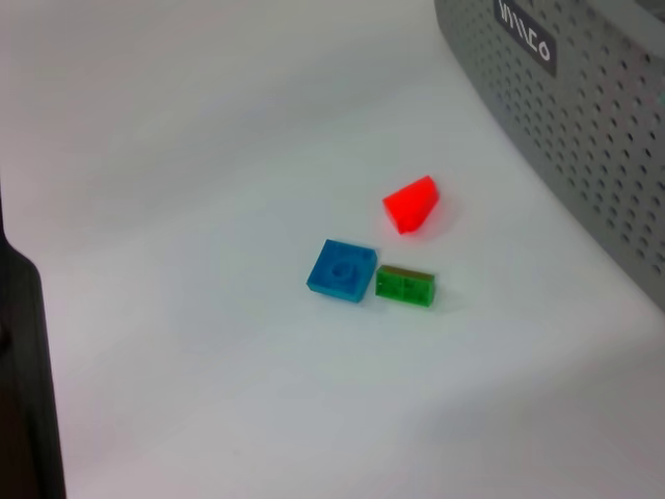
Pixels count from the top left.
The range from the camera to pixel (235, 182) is 43.2 cm.
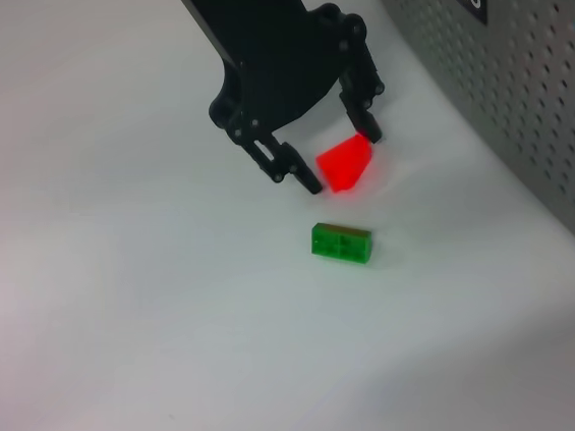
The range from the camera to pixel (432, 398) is 28.9 cm.
